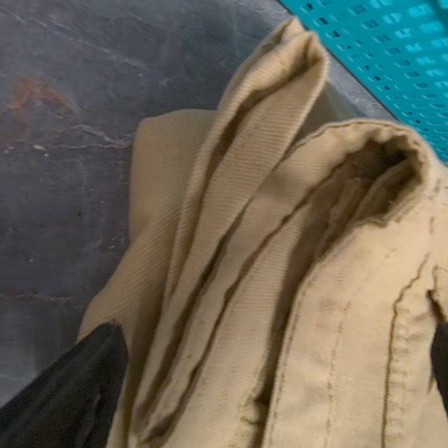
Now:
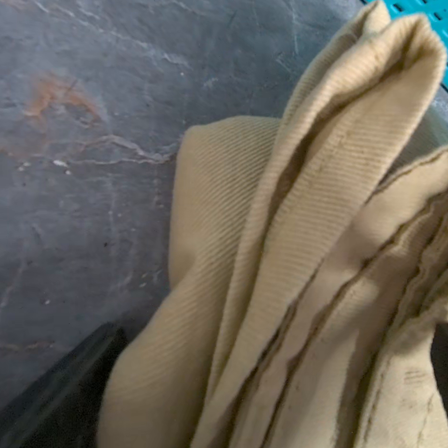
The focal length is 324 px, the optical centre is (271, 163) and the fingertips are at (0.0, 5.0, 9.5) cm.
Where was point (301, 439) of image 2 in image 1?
[236, 352]
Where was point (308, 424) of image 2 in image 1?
[241, 341]
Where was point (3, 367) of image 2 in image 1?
out of view
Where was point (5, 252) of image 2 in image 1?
out of view
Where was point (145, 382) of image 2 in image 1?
[116, 310]
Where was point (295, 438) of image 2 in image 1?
[230, 351]
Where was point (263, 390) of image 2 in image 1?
[203, 308]
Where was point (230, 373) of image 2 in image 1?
[178, 294]
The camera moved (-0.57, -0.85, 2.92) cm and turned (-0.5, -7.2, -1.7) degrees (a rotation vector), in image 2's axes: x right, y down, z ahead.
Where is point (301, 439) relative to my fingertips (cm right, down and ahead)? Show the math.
Match in image 1: (236, 352)
Lens distortion: small
Without the rotation = (236, 352) rotated by (0.5, 7.2, 1.7) degrees = (271, 346)
Shift in y = 346 - 439 = -93 px
Pixels from centre = 346 - 163 = 183 px
Depth = (focal length × move down - pixels from centre × move ahead) / shift = (324 × (-0.85) - 183 × 2.92) / (-93) = (-275.4 - 534.36) / (-93) = -809.76 / (-93) = 8.7 cm
Right of the camera ≈ 0.8 cm
Down from the camera ≈ 7.0 cm
Offset = (right, down, depth) - fingertips = (0.8, 7.0, 8.7) - (0.0, 5.0, 9.5) = (0.8, 2.0, -0.8) cm
Between the fingers? maybe
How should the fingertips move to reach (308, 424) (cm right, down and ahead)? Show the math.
Match in image 1: (241, 341)
Lens distortion: small
Without the rotation = (241, 341) rotated by (0.5, 7.2, 1.7) degrees = (277, 336)
Shift in y = 336 - 424 = -88 px
Pixels from centre = 336 - 163 = 173 px
Depth = (focal length × move down - pixels from centre × move ahead) / shift = (324 × (-0.85) - 173 × 2.92) / (-88) = (-275.4 - 505.16) / (-88) = -780.56 / (-88) = 8.9 cm
Right of the camera ≈ 1.0 cm
Down from the camera ≈ 6.7 cm
Offset = (right, down, depth) - fingertips = (1.0, 6.7, 8.9) - (0.0, 5.0, 9.5) = (1.0, 1.7, -0.6) cm
Between the fingers? maybe
